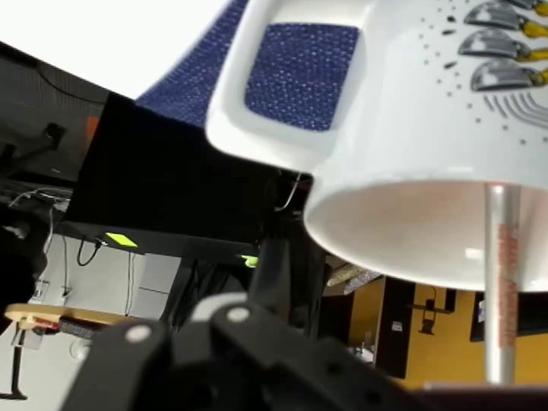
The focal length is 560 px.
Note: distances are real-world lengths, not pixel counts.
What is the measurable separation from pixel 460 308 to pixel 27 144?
6.369 ft

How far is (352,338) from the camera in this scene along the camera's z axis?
337.0 centimetres

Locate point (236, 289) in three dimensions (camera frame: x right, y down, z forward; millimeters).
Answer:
(-107, 249, 1686)

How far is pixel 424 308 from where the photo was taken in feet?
7.94

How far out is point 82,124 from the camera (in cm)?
215.8

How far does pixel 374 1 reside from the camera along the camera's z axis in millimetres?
148

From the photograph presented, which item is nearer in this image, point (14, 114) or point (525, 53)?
point (525, 53)

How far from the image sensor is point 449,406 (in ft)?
0.29

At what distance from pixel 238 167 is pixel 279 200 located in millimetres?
179

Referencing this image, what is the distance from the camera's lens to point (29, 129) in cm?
228.3

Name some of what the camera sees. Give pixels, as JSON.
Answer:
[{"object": "orange pen", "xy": [501, 282]}]

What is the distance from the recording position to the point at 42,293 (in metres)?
3.42

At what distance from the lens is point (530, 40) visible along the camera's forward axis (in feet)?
0.37

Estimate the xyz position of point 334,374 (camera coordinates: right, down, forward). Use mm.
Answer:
(10, 27, 90)

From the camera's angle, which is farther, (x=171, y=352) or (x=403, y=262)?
(x=403, y=262)

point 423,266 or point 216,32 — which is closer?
point 423,266

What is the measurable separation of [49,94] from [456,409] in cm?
208.5

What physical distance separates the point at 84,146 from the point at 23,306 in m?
0.78
